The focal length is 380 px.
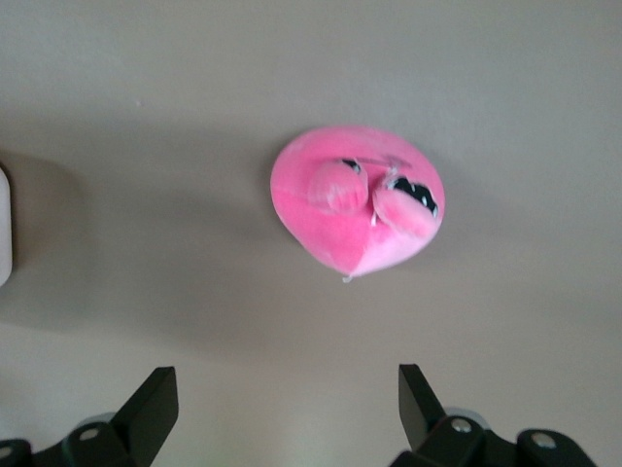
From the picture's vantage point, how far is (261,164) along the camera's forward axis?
0.47 metres

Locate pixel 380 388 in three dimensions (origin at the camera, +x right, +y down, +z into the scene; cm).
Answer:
(9.9, 22.6, 55.1)

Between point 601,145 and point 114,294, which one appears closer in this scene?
point 601,145

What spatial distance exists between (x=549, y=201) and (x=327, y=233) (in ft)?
0.99

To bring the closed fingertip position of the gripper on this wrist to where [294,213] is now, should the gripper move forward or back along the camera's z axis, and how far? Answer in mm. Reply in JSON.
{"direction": "forward", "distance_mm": 213}

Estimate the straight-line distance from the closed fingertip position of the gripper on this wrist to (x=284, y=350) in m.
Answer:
0.40

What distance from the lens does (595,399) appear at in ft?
1.75

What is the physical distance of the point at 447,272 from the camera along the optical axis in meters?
0.50

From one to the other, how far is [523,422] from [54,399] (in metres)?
0.72

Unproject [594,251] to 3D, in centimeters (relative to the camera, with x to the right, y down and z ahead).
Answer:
(35.9, 2.1, 47.6)

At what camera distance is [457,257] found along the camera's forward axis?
0.49 metres

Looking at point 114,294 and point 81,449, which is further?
point 114,294

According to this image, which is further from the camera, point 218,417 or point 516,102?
point 218,417

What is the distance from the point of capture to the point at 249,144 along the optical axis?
0.47 metres

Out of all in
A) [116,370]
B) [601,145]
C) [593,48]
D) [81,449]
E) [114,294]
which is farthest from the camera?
[116,370]

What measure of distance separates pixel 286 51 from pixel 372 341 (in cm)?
39.3

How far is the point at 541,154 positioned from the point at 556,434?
0.44 metres

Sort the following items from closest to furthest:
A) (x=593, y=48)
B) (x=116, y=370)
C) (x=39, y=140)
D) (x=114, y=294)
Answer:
(x=593, y=48) → (x=39, y=140) → (x=114, y=294) → (x=116, y=370)

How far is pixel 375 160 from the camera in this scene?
0.34 meters

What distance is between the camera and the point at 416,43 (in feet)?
1.38

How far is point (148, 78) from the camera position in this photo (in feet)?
1.48

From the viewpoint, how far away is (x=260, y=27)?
42.7 centimetres

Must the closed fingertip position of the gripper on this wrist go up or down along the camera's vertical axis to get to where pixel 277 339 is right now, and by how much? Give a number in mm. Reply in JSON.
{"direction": "down", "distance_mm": 89}

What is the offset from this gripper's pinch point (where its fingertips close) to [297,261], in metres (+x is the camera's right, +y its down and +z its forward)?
(-0.010, -0.025, 0.340)

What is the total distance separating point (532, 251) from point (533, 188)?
0.270ft

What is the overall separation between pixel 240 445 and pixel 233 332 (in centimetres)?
20.4

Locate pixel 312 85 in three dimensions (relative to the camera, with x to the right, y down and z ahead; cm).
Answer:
(-0.1, -17.6, 44.1)
